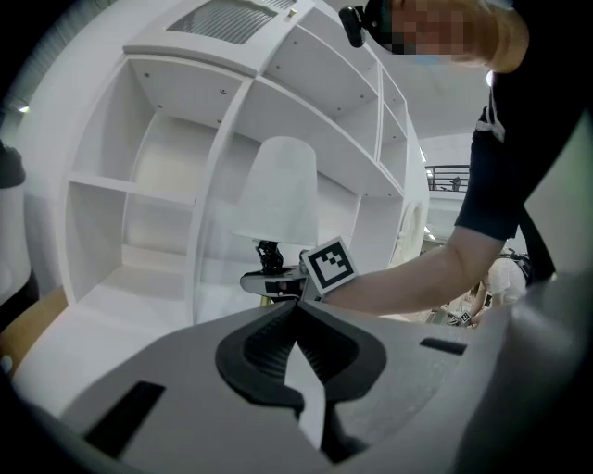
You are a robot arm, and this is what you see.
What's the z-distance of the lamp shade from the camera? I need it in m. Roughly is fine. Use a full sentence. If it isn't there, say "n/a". From the lens, the lamp shade is about 0.19 m away.
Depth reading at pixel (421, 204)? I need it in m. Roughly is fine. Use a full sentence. The z-distance from the camera to pixel (421, 204) is 1.25 m.
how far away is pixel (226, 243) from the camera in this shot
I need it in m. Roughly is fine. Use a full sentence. In this image, the depth of pixel (226, 243) is roughly 0.44 m.
